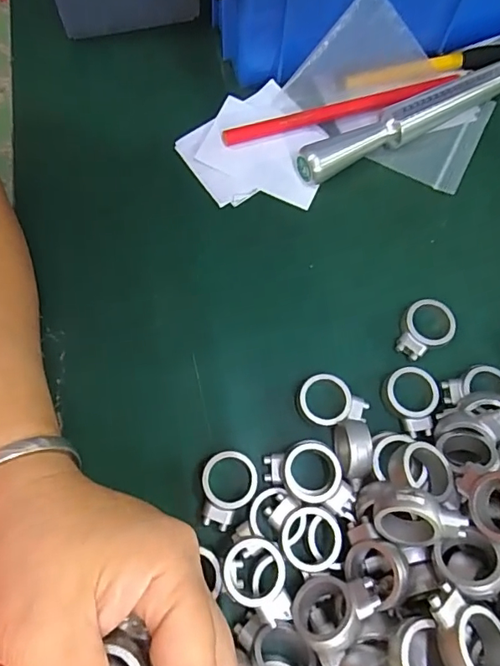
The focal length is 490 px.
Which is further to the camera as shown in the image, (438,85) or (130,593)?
(438,85)

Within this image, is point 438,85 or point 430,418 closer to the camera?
point 430,418

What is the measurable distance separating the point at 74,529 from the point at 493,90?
33.3 cm

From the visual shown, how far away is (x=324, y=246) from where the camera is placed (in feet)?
0.913

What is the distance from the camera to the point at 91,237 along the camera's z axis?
0.278 meters

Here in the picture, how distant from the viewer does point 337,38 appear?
276 millimetres

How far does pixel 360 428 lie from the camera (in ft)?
0.735

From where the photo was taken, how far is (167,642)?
151 millimetres

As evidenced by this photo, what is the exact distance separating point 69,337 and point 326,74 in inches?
8.48

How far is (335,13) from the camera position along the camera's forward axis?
27.0cm

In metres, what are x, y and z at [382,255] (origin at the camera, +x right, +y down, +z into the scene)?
(0.075, -0.044, 0.277)

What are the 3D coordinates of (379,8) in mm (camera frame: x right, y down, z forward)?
(72, -179, 270)

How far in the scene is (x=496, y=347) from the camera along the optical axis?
0.863 ft

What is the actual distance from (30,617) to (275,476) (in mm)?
117

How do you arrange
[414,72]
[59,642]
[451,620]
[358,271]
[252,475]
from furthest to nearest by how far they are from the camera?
[414,72] > [358,271] > [252,475] > [451,620] > [59,642]

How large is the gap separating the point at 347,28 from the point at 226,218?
125 millimetres

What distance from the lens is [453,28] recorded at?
30.9cm

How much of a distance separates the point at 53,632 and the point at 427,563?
0.143 m

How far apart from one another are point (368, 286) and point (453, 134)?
0.118 metres

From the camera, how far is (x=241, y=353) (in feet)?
0.838

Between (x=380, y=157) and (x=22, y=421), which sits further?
(x=380, y=157)

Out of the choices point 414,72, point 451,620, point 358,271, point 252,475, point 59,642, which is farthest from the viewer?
point 414,72

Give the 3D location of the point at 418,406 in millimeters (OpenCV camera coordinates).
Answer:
(82, 36, 240)
